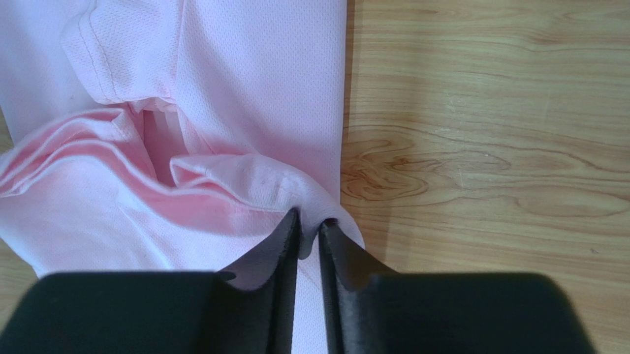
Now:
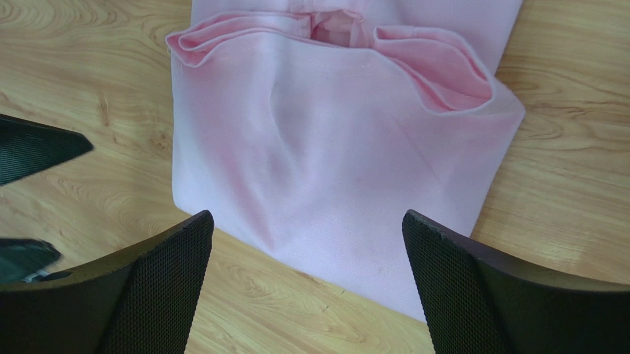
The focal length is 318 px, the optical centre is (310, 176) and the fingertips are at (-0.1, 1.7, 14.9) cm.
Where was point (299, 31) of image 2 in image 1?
[119, 131]
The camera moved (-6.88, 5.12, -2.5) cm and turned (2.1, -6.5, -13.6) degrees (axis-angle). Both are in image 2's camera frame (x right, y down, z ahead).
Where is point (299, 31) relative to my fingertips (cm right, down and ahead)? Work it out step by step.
Same point in image 1: (119, 131)
Lens distortion: small
Corrected for the turn = (119, 131) rotated by (-2.1, 6.5, 13.6) degrees = (179, 108)
Disparity in x = 179 - 299 = -120 px
Pixels from centre = 179 - 310 = -131 px
Depth = (focal length * move right - pixels from centre * move ahead) / disparity = (318 * (-6.88) - (-131) * (-2.5)) / (-120) = (-2187.84 - 327.5) / (-120) = -2515.34 / (-120) = 21.0 cm
Right of the camera = (x - centre x) * depth / focal length = (299 - 310) * 21.0 / 318 = -0.7 cm
Down from the camera = (y - centre y) * depth / focal length = (31 - 176) * 21.0 / 318 = -9.6 cm
From the fingertips = (right, down, depth) - fingertips = (-0.7, -9.6, 21.0) - (-0.1, 1.7, 14.9) = (-0.6, -11.3, 6.1) cm
Would closing now pinch that exact spot? no
